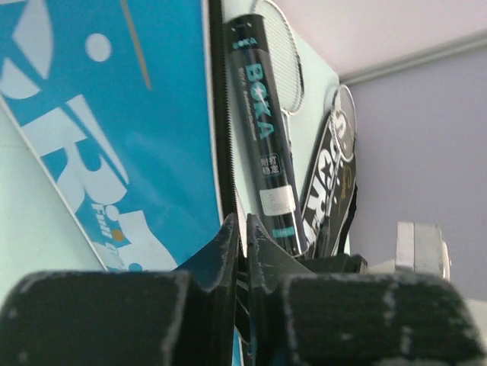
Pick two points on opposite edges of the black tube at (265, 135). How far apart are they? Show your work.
Physical span ≈ 6.5 cm
Opposite edges: (246, 140), (285, 132)
Span in the image = √((285 − 246)² + (140 − 132)²) = 40 px
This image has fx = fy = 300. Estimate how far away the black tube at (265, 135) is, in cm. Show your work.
Distance = focal length × physical span / span in the image = 300 × 6.5 / 40 = 48.8 cm
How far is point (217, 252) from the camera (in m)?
0.095
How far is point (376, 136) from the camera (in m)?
0.928
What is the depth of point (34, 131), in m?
0.242
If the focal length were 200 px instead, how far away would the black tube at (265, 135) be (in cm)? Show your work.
Distance = focal length × physical span / span in the image = 200 × 6.5 / 40 = 32.5 cm
